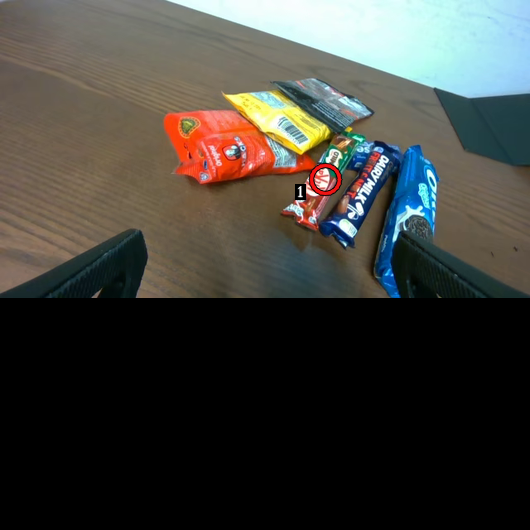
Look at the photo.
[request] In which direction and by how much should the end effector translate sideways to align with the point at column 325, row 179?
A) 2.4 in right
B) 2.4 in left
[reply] A)
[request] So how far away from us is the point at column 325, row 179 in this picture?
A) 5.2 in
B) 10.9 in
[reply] B)
